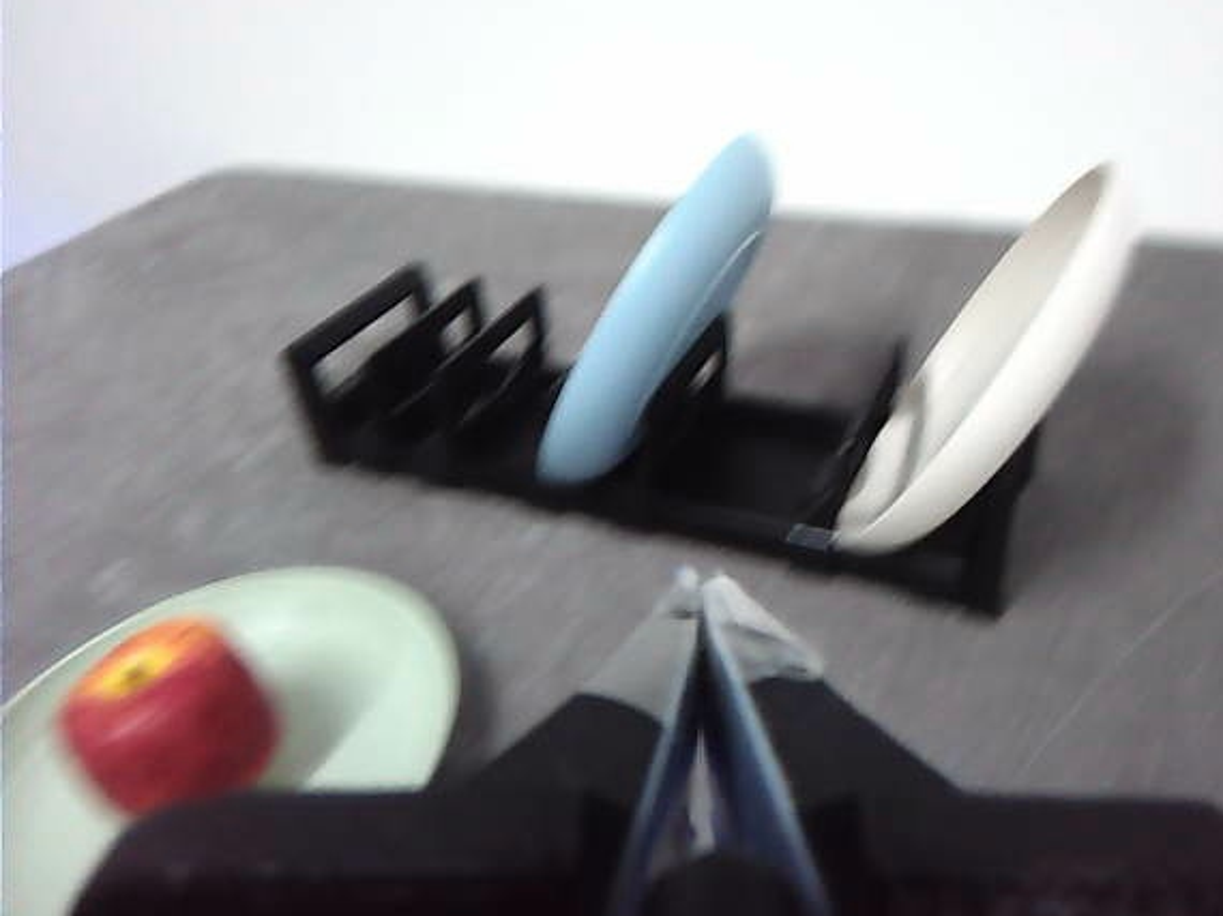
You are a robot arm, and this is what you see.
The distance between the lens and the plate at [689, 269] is 409 mm.
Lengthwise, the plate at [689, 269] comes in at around 189 mm.
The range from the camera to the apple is 353 mm.
